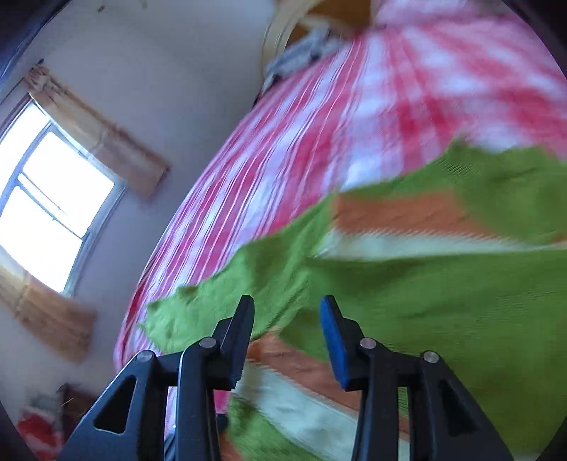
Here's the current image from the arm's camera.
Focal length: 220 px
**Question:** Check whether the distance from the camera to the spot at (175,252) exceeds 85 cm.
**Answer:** No.

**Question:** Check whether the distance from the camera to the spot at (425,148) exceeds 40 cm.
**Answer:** No.

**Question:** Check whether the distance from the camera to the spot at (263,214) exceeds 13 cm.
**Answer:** Yes.

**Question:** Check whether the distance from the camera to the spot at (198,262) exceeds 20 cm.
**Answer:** Yes.

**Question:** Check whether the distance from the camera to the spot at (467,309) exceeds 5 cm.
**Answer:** Yes.

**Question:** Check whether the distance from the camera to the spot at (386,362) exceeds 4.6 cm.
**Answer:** Yes.

